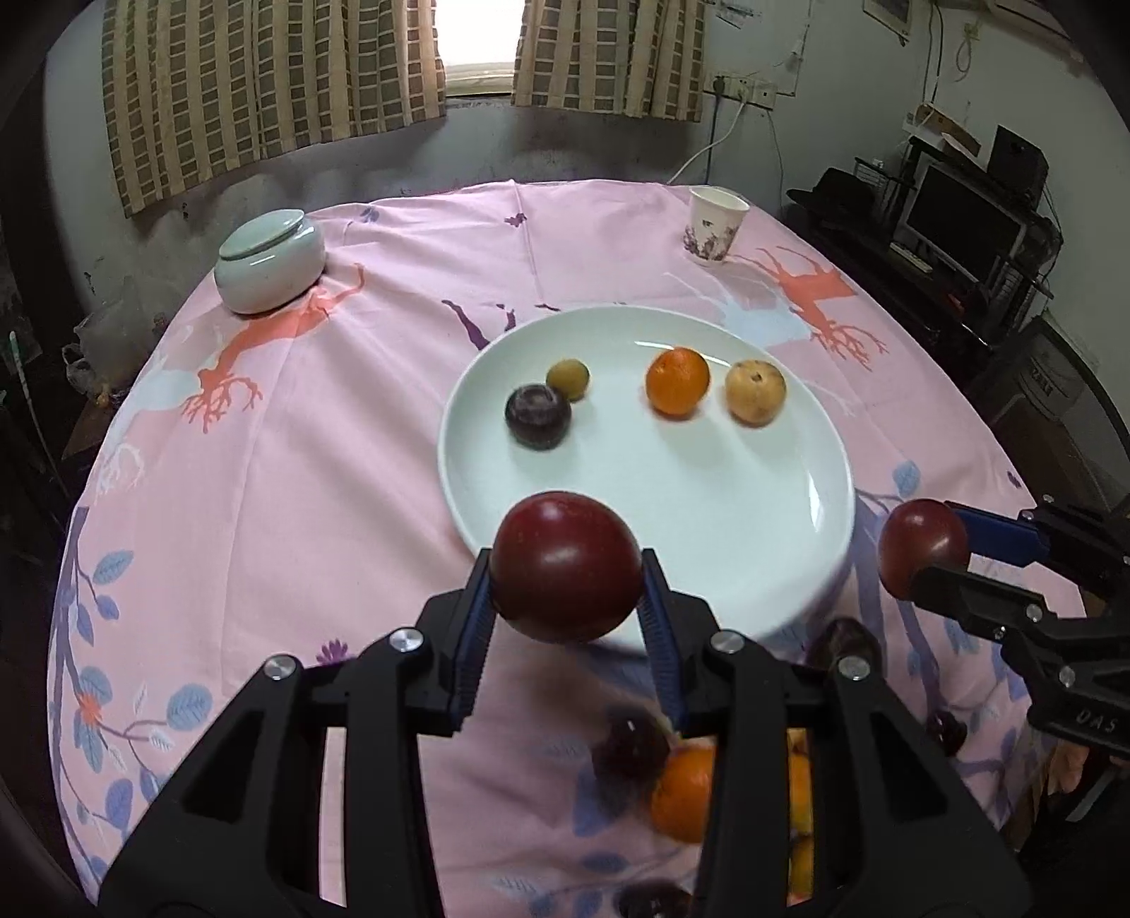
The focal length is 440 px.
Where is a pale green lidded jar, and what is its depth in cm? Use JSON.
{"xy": [270, 262], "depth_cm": 34.0}
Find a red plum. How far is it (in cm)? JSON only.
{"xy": [566, 565], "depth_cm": 9.5}
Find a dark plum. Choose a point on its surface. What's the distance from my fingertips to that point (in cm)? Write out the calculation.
Where the fingertips would meet: pixel (563, 561), depth: about 13.1 cm
Dark plum: pixel (539, 417), depth: about 25.7 cm
Ahead = object depth - fingertip depth = 25.7 - 13.1 = 12.6 cm
Right of the fingertips: about -1.5 cm
Down from the fingertips: about -5.3 cm
Total distance = sqrt(ahead^2 + right^2 + down^2) = sqrt(12.6^2 + (-1.5)^2 + (-5.3)^2) = 13.8 cm
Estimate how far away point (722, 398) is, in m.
0.305
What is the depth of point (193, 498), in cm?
22.4
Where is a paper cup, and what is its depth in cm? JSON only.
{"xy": [715, 224], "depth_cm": 41.4}
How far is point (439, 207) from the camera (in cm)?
51.9
